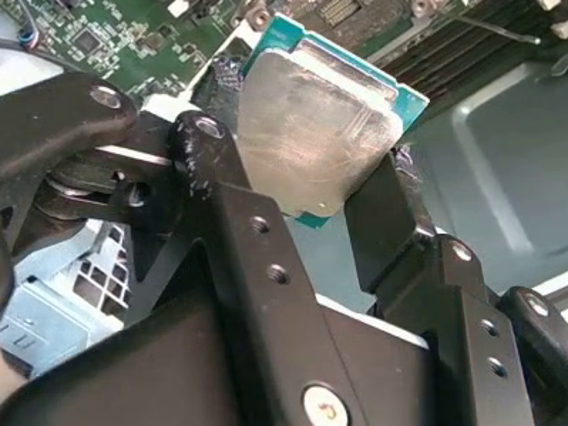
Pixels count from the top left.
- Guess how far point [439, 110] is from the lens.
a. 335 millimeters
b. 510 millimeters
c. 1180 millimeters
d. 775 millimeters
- a
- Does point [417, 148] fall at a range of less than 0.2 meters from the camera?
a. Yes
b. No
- b
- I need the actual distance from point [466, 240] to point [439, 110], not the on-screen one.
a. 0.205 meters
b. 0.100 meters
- b
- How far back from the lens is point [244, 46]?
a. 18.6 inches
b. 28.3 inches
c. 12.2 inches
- c
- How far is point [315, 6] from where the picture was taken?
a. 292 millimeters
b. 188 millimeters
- a
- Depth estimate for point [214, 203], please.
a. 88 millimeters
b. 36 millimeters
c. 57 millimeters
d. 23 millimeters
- a
